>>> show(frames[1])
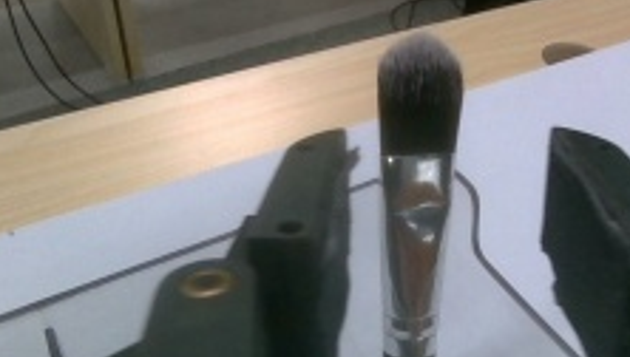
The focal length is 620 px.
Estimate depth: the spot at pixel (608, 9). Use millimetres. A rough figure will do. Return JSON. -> {"answer_mm": 471}
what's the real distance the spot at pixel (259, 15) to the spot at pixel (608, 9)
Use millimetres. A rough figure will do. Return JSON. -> {"answer_mm": 1356}
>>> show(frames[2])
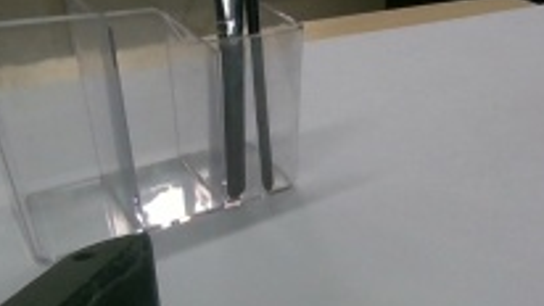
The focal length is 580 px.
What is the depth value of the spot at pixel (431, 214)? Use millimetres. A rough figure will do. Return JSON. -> {"answer_mm": 286}
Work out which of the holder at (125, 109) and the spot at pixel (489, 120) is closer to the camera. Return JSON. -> {"answer": "holder at (125, 109)"}
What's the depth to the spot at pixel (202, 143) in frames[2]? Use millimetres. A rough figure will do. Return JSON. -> {"answer_mm": 264}
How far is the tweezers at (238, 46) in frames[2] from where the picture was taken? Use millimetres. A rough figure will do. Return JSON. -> {"answer_mm": 251}
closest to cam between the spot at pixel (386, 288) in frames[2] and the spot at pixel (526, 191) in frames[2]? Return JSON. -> {"answer": "spot at pixel (386, 288) in frames[2]"}
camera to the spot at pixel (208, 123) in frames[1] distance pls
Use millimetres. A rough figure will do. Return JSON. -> {"answer_mm": 346}
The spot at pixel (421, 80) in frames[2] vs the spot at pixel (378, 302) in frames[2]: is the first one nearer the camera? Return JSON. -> {"answer": false}
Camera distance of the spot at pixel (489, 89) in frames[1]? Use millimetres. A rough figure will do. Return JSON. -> {"answer_mm": 342}
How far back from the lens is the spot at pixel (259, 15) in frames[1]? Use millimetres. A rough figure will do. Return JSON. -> {"answer_mm": 1730}
